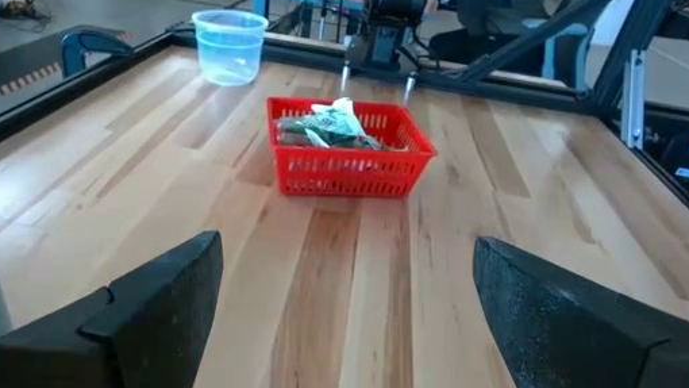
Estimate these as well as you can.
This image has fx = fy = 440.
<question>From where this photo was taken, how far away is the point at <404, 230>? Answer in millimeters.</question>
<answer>397 millimeters</answer>
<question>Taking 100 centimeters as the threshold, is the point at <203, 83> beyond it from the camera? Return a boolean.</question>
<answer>False</answer>
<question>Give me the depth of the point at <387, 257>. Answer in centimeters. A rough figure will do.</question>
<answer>36 centimeters</answer>
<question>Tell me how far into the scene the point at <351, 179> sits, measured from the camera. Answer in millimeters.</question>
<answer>410 millimeters</answer>
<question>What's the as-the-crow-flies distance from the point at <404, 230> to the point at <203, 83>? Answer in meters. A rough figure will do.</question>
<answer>0.39 meters</answer>
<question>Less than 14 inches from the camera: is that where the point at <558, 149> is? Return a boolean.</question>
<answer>False</answer>
